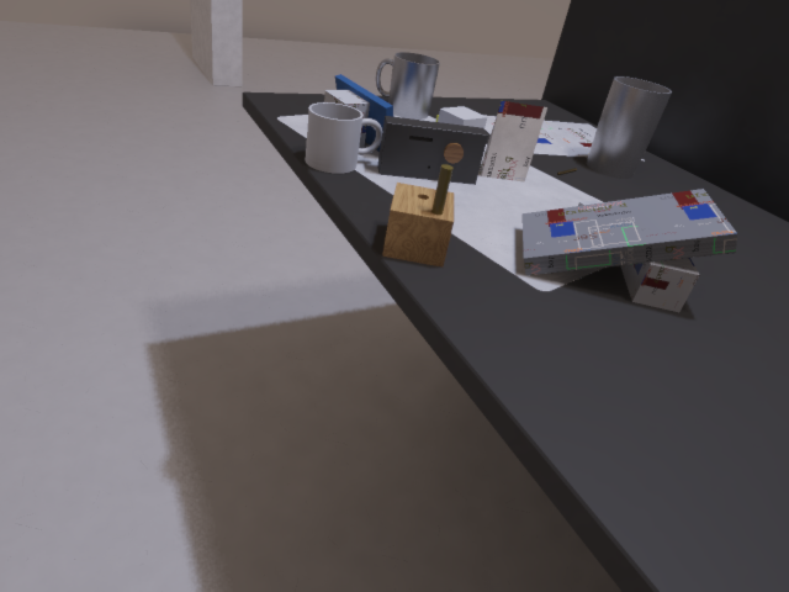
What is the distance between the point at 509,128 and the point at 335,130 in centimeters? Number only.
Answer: 26.7
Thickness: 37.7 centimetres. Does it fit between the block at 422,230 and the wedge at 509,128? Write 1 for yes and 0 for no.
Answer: 0
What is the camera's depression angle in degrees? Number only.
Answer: 34
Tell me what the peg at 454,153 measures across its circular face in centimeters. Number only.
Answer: 2.9
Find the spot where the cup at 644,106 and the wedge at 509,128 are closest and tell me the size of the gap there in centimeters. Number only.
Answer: 17.3
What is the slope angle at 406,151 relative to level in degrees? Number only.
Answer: 90
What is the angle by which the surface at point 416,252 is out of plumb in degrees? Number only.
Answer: 0
